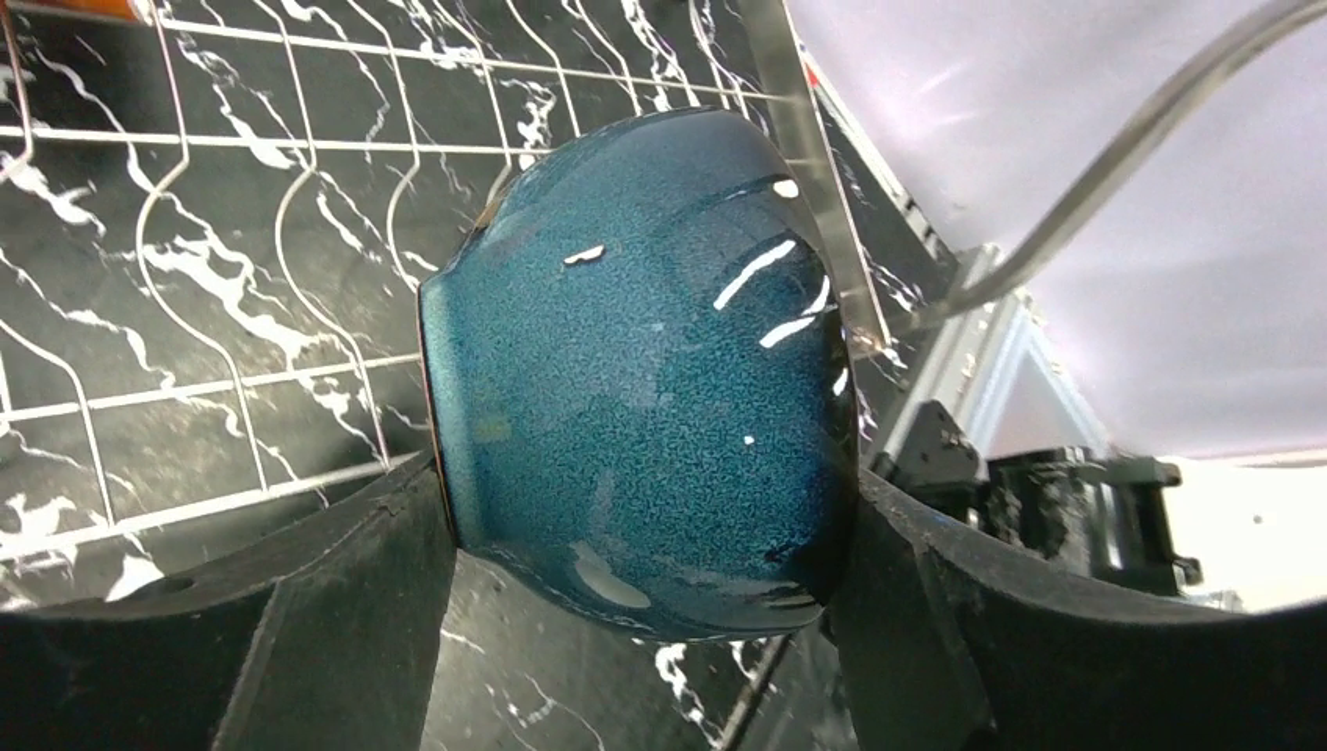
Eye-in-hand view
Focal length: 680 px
Input: Compared to 5 cm, is the blue-patterned bowl wider? Return a boolean.
Output: true
Input: How far is the blue-patterned bowl from where the picture was taken (centimeters)? Just the number.
Output: 10.4
